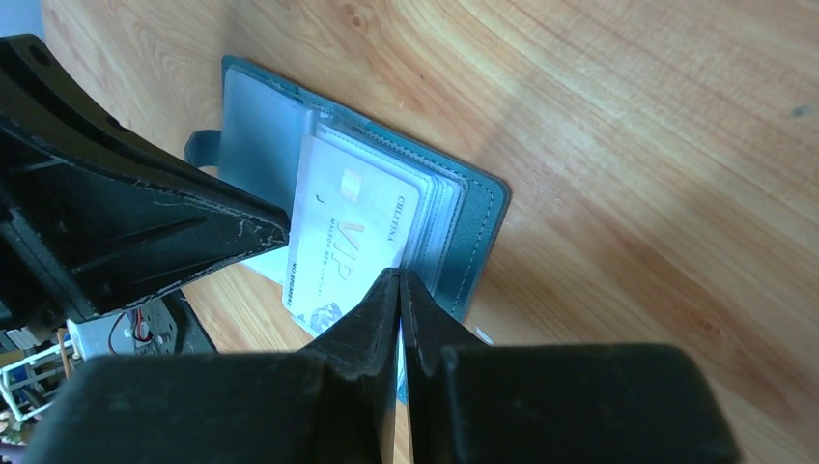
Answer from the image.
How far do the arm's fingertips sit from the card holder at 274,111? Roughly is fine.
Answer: 9 cm
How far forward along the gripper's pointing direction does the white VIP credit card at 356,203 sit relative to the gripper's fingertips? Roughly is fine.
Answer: 2 cm
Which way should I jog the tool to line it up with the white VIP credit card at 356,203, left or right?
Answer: Left
